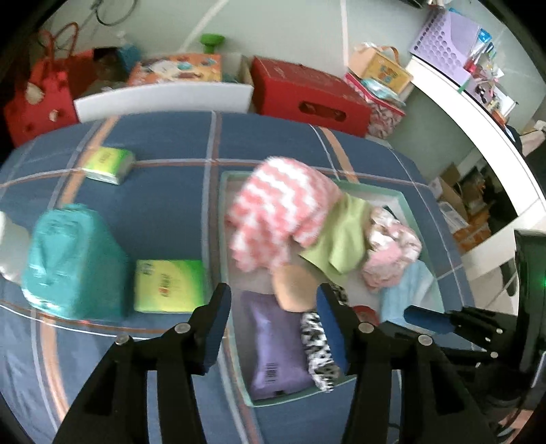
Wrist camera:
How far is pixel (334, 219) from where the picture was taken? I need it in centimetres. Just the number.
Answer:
21.8
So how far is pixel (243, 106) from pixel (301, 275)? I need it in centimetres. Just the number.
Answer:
37.3
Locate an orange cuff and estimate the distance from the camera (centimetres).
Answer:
Not in frame.
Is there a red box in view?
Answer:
Yes.
